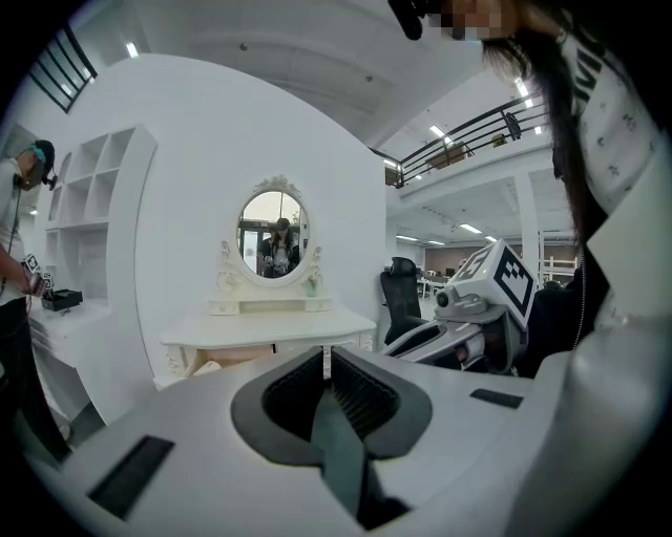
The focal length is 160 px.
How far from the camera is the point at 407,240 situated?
5.35 meters

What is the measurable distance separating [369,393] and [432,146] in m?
4.28

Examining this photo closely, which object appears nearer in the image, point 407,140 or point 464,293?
point 464,293

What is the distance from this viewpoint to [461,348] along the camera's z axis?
11.3 cm

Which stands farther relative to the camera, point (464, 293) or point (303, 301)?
point (303, 301)

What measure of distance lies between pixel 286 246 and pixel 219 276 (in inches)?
17.36

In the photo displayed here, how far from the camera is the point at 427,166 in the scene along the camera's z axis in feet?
10.06

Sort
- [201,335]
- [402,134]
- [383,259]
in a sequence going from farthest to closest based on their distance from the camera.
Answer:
[402,134], [383,259], [201,335]

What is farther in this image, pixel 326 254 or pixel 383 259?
pixel 383 259

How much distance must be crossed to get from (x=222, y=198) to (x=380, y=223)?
119.0 cm

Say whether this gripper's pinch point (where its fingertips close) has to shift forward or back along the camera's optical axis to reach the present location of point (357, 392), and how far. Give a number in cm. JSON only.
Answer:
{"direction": "back", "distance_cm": 3.6}

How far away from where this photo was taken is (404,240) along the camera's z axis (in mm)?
5304

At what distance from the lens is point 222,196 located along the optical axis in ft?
2.58

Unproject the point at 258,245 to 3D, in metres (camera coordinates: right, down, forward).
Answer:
(-0.459, -0.136, 0.922)

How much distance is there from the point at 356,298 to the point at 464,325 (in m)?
1.10

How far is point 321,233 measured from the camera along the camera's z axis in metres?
1.06

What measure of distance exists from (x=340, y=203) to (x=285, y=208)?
0.41 meters

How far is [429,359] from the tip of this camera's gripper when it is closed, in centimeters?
8.0

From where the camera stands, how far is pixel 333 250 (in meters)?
1.11

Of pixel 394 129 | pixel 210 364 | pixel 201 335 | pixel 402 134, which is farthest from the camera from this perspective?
pixel 402 134

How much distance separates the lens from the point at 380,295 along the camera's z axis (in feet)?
4.37

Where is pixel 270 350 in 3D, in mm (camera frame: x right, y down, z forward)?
(-268, 355, 606)

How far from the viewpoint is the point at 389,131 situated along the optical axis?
3.31 m

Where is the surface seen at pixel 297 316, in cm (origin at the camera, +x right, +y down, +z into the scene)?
(-19.9, 27.2, 85.7)

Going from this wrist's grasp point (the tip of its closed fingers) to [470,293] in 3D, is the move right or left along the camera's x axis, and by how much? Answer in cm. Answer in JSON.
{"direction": "right", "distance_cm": 13.7}

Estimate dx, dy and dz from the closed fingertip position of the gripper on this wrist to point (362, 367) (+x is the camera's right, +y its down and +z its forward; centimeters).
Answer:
(0.8, 0.0, -3.4)

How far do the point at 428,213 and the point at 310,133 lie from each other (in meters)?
4.42
